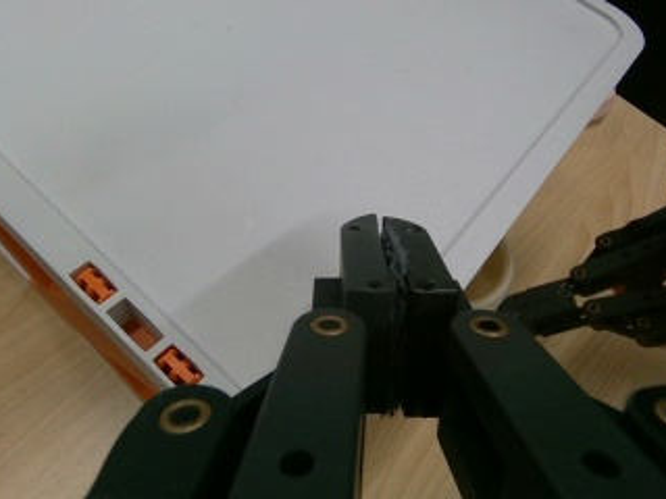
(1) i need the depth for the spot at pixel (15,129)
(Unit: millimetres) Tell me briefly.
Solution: 112 mm.
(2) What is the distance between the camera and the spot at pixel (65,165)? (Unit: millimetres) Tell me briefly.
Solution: About 110 mm from the camera.
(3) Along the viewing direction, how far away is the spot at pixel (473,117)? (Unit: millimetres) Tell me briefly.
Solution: 150 mm, roughly.
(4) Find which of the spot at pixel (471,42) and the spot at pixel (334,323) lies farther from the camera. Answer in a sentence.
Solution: The spot at pixel (471,42) is deeper.
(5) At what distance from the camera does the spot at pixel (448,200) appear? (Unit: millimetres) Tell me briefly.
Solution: Estimated at 130 mm.
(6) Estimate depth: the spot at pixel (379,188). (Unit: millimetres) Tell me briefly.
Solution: Somewhere near 128 mm.
